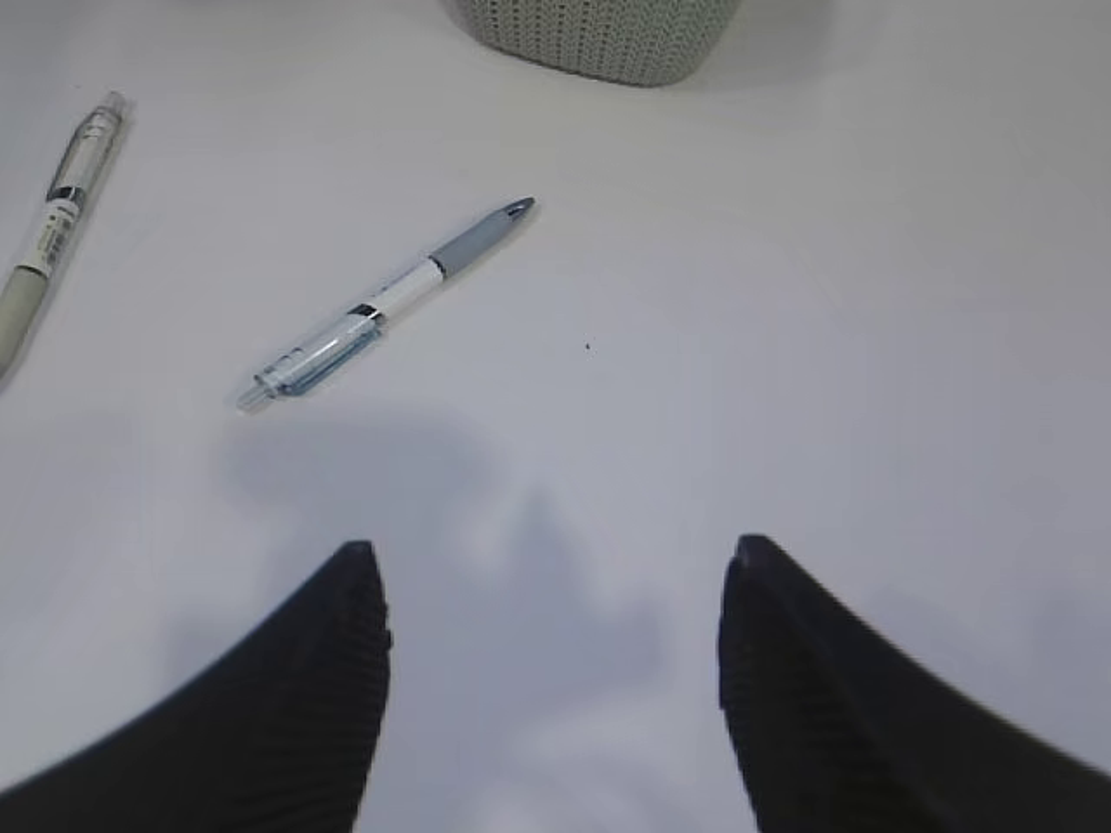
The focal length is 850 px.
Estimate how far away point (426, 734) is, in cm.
27.8
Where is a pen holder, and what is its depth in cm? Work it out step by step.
Location: (627, 42)
Edges: (485, 43), (716, 43)
Size in the image = 716 − 485 = 231 px
Actual size ≈ 10.8 cm
Distance from the camera = focal length × actual size / size in the image = 850 × 10.8 / 231 = 39.7 cm
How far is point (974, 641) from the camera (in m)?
0.31
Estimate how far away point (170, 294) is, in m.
0.34
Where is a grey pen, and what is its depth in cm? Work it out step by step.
Location: (309, 363)
Edges: (243, 410), (530, 209)
Size in the image = √((530 − 243)² + (410 − 209)²) = 350 px
Actual size ≈ 14.4 cm
Distance from the camera = focal length × actual size / size in the image = 850 × 14.4 / 350 = 35.0 cm
